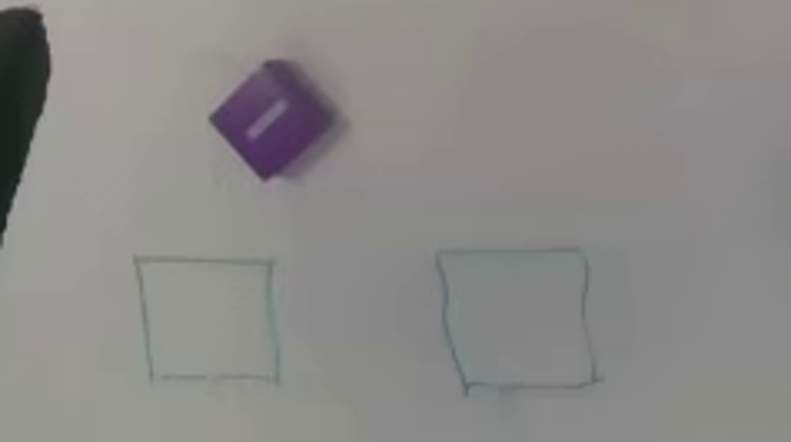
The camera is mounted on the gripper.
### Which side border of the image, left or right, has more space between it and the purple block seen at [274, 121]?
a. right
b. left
a

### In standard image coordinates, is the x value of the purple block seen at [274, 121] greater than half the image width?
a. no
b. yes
a

